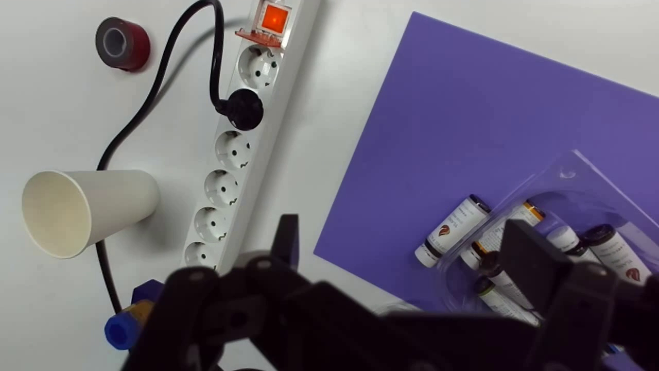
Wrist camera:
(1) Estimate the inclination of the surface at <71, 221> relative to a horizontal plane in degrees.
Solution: 5 degrees
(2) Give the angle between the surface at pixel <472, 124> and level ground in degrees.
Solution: 1 degree
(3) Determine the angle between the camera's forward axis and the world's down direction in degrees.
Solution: 19 degrees
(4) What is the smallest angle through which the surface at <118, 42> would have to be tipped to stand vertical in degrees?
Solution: 86 degrees
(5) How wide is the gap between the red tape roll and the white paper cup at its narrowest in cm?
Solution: 10 cm
